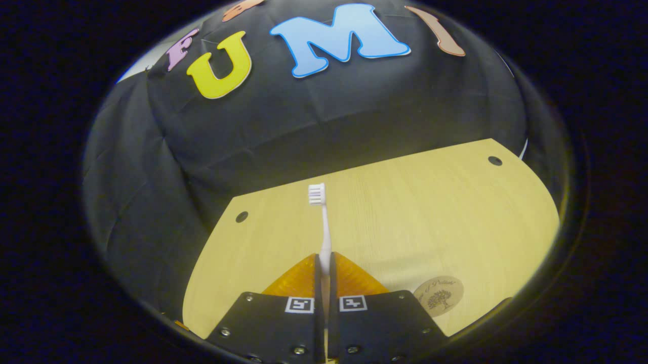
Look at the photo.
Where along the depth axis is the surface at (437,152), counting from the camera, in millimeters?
434 mm, roughly.

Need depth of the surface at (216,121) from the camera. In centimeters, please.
Approximately 48.0 cm.

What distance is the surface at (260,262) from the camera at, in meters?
Its depth is about 0.343 m.

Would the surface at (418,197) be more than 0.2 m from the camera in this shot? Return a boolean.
true

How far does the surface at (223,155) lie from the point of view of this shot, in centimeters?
Looks like 59.8 cm.

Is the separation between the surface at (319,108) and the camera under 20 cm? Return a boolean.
false

